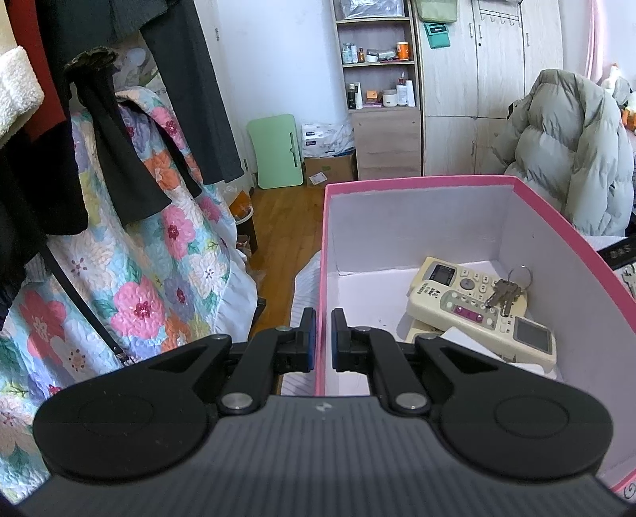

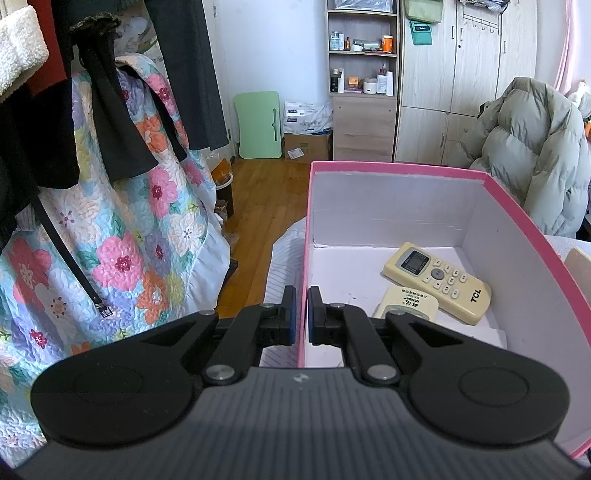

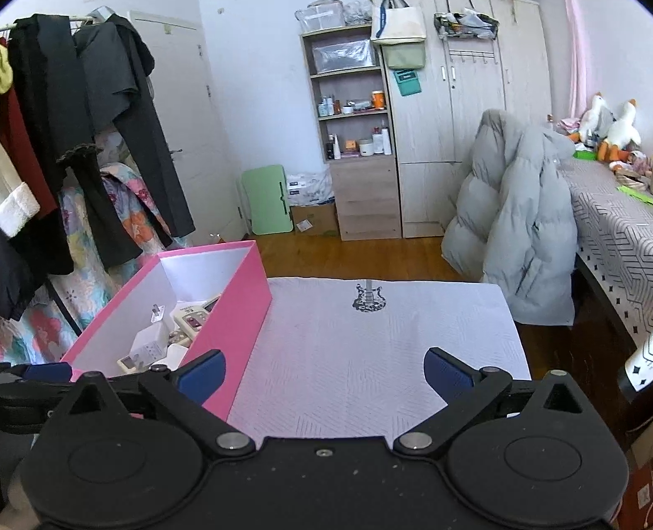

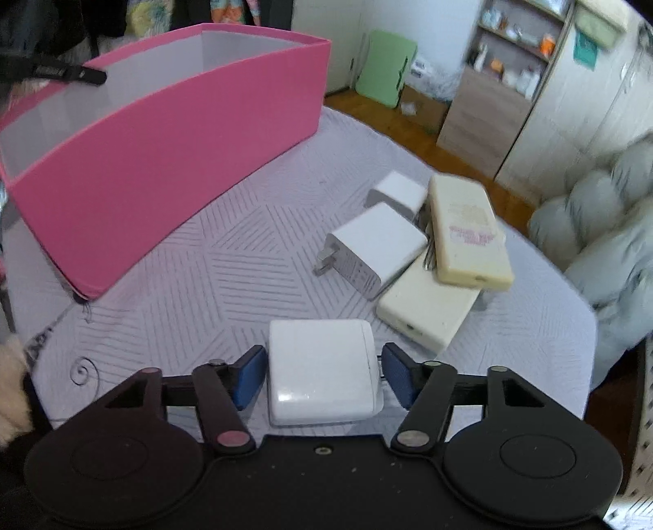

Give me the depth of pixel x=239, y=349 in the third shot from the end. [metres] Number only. 0.07
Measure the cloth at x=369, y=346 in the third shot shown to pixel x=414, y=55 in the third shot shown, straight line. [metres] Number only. 1.77
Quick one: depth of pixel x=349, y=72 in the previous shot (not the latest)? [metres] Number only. 1.69
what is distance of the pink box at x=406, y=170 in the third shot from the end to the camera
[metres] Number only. 0.27
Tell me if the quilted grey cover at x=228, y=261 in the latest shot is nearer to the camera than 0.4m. yep
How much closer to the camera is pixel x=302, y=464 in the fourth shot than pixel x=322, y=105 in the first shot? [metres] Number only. 1.96
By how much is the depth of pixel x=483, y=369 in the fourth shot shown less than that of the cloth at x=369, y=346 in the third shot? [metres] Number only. 0.20
